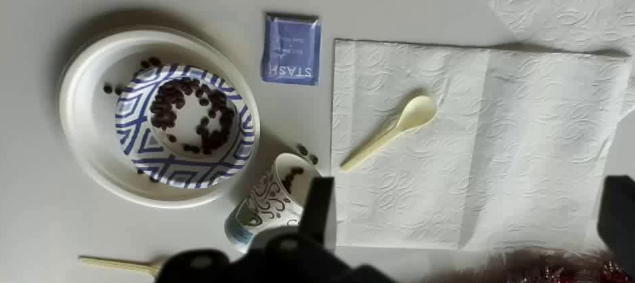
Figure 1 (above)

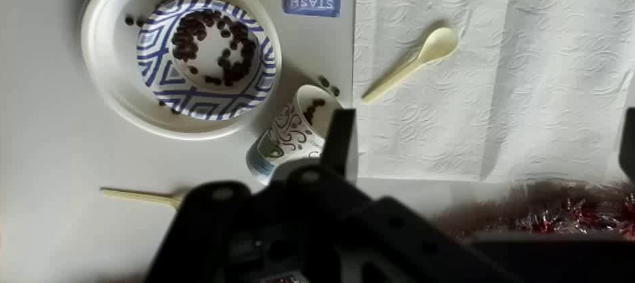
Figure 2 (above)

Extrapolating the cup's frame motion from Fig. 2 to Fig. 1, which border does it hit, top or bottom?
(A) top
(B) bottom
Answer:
B
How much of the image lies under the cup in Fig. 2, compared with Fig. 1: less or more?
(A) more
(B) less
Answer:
A
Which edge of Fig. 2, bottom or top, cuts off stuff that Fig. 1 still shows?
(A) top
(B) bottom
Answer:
A
